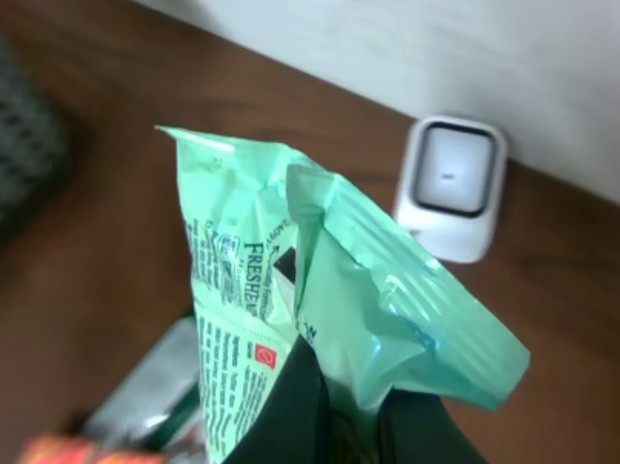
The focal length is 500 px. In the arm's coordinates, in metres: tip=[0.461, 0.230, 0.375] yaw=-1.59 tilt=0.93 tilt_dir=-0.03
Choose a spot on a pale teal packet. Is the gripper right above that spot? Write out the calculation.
Pale teal packet: pixel (400, 332)
Spot straight below the gripper: (342, 368)
Offset right in the image: about 0.009 m
Offset up in the image: about 0.002 m
Image right, in the arm's axes = (cos(yaw), sin(yaw)) = (cos(-1.59), sin(-1.59)) = (-0.019, -1.000)
Image up, in the arm's axes = (-sin(yaw), cos(yaw)) = (1.000, -0.019)
Move = offset right * image right + offset up * image up = 0.009 * (-0.019, -1.000) + 0.002 * (1.000, -0.019) = (0.002, -0.009) m
New position = tip + move = (0.461, 0.230) + (0.002, -0.009) = (0.463, 0.221) m
Length of the move = sqrt(0.002^2 + (-0.009)^2) = 0.009 m
Lined up (within 0.02 m)? 0.009 < 0.02, so yes
